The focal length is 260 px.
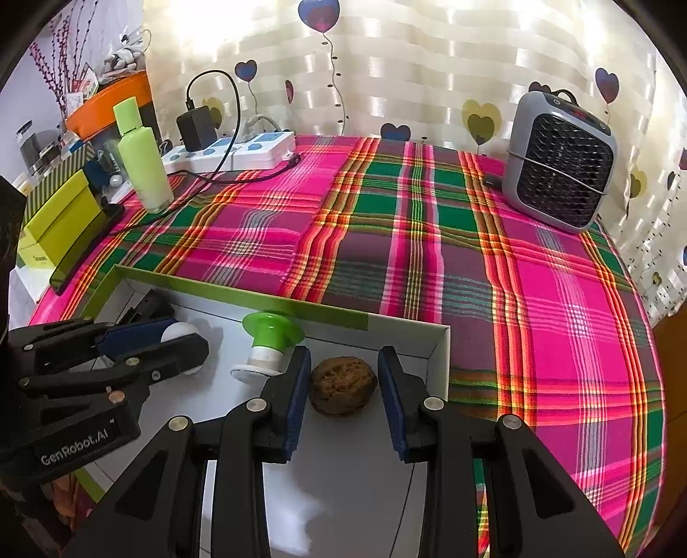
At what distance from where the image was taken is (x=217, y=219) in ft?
0.749

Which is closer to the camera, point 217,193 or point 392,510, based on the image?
point 392,510

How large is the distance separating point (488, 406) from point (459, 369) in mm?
28

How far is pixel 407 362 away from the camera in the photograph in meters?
0.134

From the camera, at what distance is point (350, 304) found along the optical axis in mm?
163

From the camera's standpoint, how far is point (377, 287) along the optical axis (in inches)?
6.68

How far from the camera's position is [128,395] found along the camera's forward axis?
0.071 metres

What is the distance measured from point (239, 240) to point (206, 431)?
0.171m

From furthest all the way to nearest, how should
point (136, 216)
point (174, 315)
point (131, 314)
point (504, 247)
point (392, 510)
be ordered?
point (136, 216) > point (504, 247) > point (174, 315) > point (131, 314) > point (392, 510)

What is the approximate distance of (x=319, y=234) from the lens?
0.205 meters

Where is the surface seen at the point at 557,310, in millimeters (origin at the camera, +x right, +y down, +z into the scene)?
(161, 16, 148)

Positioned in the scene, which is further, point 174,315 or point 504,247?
point 504,247

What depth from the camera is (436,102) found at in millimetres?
305

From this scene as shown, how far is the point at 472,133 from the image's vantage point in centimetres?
32.7

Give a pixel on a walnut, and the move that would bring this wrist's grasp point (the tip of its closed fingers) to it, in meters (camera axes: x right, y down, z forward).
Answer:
[343, 386], offset (0.000, 0.004, -0.024)

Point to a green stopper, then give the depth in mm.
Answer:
[269,339], 120 mm

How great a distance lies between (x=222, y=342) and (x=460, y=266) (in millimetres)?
169

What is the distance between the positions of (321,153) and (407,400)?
12.62 inches

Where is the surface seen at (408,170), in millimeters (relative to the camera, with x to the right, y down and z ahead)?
(76, -134, 274)
